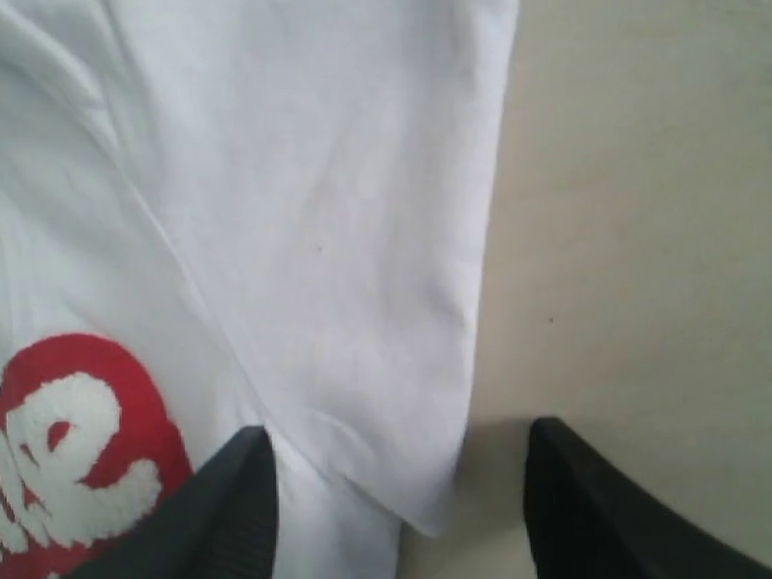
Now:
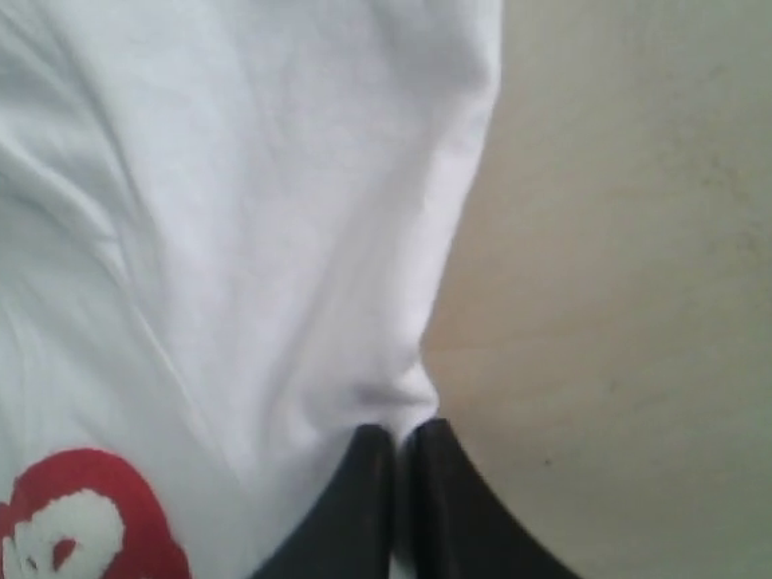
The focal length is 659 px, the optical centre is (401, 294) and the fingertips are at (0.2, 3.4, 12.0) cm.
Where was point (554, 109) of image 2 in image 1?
out of view
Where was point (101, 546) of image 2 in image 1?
[97, 427]
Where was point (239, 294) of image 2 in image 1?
[237, 162]
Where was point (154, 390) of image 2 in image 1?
[149, 267]
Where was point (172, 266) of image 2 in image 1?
[165, 130]
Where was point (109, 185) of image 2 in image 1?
[99, 41]
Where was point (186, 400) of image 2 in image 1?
[184, 273]
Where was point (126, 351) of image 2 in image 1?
[118, 228]
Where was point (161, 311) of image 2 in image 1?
[155, 182]
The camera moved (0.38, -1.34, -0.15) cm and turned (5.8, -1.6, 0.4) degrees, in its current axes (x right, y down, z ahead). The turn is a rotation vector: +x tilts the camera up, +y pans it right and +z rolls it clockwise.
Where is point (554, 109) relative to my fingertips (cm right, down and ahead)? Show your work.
Same point in image 1: out of view, so can't triangulate
Depth by eye ≈ 10.5 cm
Right of the camera = (x − centre x) × depth ÷ focal length = (554 − 401) × 10.5 ÷ 659 = 2.4 cm
Down from the camera = (y − centre y) × depth ÷ focal length = (109 − 294) × 10.5 ÷ 659 = -2.9 cm
Offset = (right, down, depth) − fingertips = (2.4, -2.9, 10.5) − (0.2, 3.4, 12.0) = (2.2, -6.3, -1.5) cm
Between the fingers? no
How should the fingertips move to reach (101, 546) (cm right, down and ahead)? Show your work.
Same point in image 1: (97, 427)
Lens distortion: small
Corrected for the turn = (97, 427) rotated by (-5.8, 1.6, -0.4) degrees = (113, 498)
Disparity in y = 498 − 546 = -48 px
Pixels from centre = 498 − 294 = 204 px
Depth = (focal length × move down − pixels from centre × move ahead) ÷ disparity = (659 × (-1.34) − 204 × (-0.15)) ÷ (-48) = (-883.06 − (-30.6)) ÷ (-48) = -852.46 ÷ (-48) = 17.8 cm
Right of the camera = (x − centre x) × depth ÷ focal length = (101 − 401) × 17.8 ÷ 659 = -8.1 cm
Down from the camera = (y − centre y) × depth ÷ focal length = (546 − 294) × 17.8 ÷ 659 = 6.8 cm
Offset = (right, down, depth) − fingertips = (-8.1, 6.8, 17.8) − (0.2, 3.4, 12.0) = (-8.3, 3.4, 5.8) cm
Between the fingers? no
